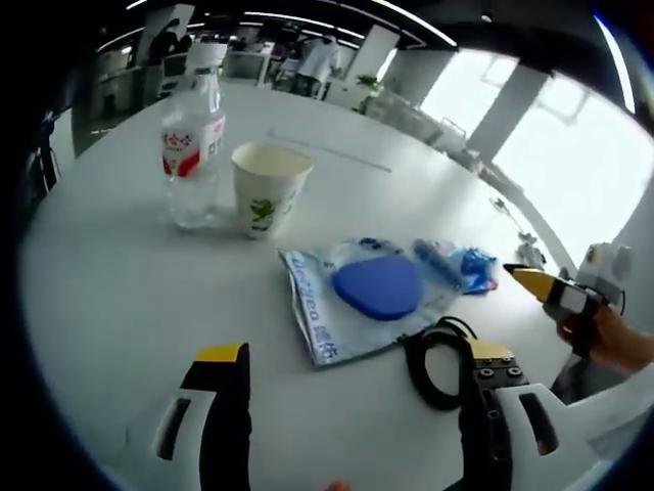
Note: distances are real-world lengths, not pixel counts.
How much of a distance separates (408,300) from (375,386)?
96 millimetres

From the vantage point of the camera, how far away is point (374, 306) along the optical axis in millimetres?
198

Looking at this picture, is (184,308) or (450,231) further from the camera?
(450,231)

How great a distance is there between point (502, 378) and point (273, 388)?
0.145 m

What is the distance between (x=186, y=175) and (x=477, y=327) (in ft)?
1.272

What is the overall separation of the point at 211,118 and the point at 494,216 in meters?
0.908

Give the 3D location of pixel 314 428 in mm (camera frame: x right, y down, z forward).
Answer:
(-25, 129, 120)

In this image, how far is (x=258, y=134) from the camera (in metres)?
0.370

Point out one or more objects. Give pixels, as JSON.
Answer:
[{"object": "white table", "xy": [112, 298]}]

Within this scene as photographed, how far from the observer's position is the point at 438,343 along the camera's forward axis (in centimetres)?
21.7

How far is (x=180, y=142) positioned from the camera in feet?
0.375

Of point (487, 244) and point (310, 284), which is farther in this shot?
point (487, 244)

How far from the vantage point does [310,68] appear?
71.79 inches

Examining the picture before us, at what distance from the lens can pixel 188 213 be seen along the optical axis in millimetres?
173

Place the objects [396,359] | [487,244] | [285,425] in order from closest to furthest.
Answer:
1. [285,425]
2. [396,359]
3. [487,244]

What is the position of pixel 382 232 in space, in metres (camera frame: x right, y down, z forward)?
(0.050, -0.028, 0.308)

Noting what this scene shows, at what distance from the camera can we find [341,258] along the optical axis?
231mm

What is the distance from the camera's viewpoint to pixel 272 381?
13.4 centimetres
